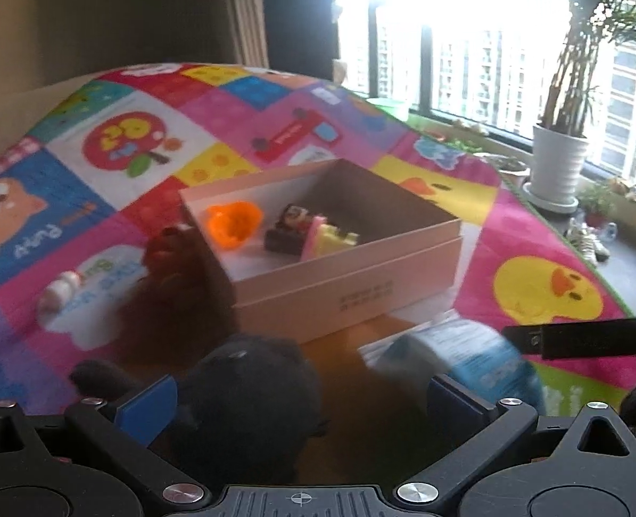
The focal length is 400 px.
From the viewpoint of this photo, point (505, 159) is 84.1 inches away.
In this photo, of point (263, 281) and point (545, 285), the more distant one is point (545, 285).
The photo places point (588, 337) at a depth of 7.0 inches.
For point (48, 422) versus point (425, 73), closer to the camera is point (48, 422).
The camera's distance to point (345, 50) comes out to 138.2 inches.
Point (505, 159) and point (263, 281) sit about 90.2 inches from each other.
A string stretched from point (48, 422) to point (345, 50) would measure 158.3 inches.
